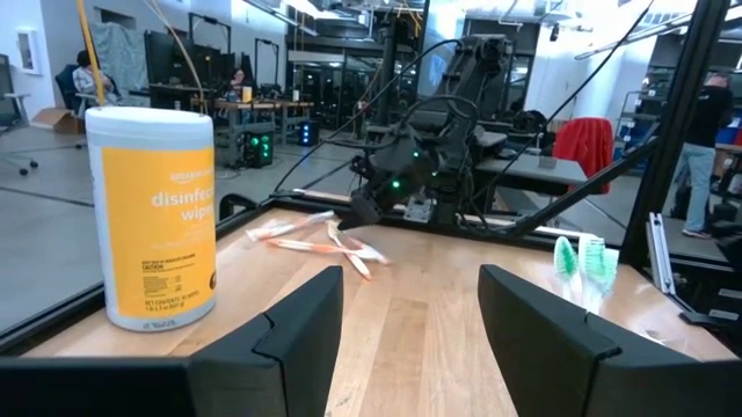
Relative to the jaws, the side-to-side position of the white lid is 0.19 metres to the left.
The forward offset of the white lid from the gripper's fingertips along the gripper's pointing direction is 0.24 metres.
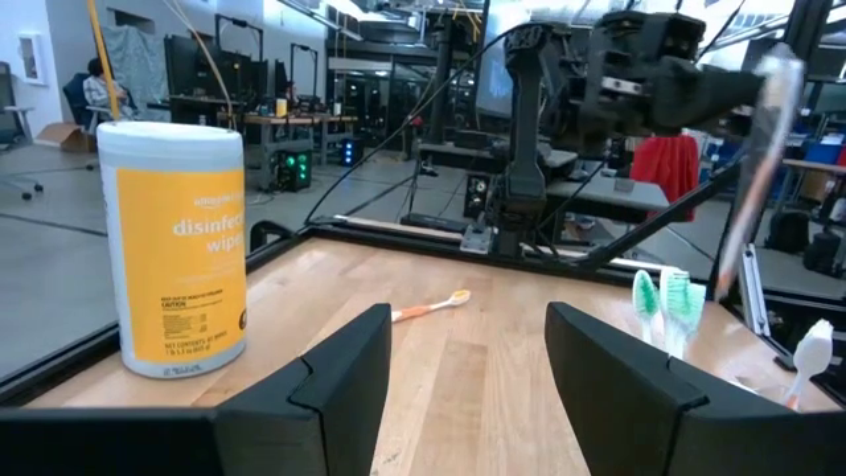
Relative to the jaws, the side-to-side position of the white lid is 0.20 metres to the left.
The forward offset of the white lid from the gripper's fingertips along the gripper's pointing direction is 0.23 metres.
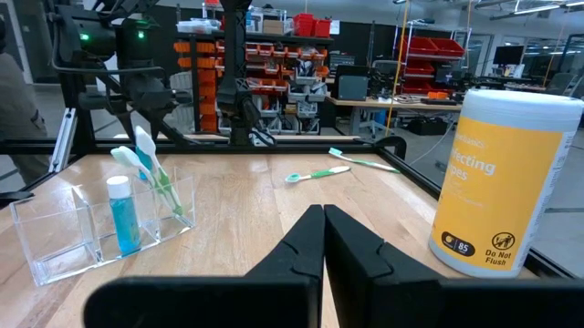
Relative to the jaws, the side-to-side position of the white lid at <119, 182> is 0.21 metres to the left.
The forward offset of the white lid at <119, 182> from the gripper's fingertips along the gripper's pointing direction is 0.21 metres.
